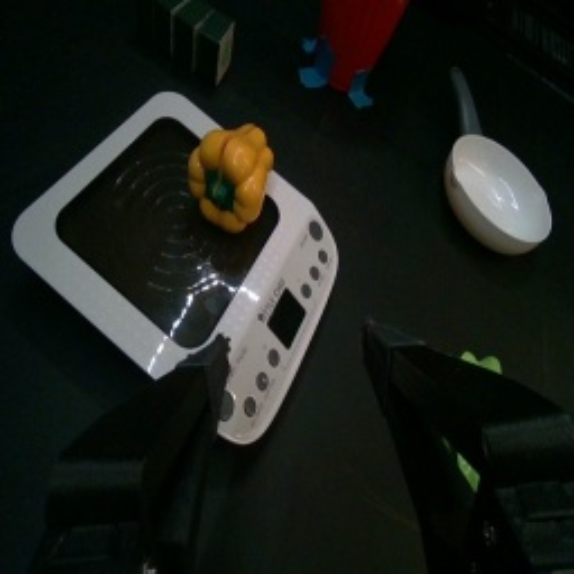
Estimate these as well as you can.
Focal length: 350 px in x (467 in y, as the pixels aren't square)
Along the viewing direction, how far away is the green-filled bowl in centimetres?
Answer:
Green-filled bowl not visible
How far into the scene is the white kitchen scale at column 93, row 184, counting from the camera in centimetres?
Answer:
23.4 cm
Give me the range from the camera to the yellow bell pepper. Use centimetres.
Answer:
21.7 cm
